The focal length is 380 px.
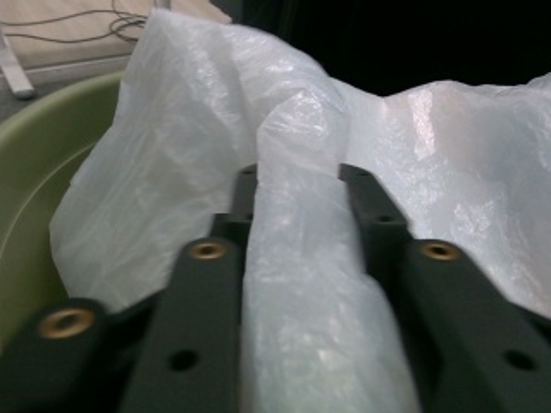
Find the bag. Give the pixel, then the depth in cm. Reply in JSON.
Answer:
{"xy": [303, 284], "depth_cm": 7.5}

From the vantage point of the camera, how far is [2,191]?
14.8cm

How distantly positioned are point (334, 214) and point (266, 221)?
17mm

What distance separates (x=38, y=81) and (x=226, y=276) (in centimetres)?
178.0

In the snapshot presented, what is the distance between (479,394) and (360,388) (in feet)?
0.07

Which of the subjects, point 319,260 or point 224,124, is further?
point 224,124

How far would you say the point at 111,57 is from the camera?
5.578 ft

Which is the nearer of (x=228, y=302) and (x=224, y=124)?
(x=228, y=302)

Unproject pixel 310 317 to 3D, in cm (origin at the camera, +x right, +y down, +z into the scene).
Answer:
(0.7, 2.1, 7.1)

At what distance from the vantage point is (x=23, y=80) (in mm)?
1413

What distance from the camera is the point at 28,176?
16.3 cm

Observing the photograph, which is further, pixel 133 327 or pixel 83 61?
pixel 83 61

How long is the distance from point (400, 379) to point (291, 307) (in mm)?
23

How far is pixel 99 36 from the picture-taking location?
5.898 feet

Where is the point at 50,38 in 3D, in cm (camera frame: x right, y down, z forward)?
(-102.6, -76.8, 170.8)

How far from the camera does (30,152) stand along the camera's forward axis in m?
0.16

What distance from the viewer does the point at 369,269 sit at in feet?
0.26

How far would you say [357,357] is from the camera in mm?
67
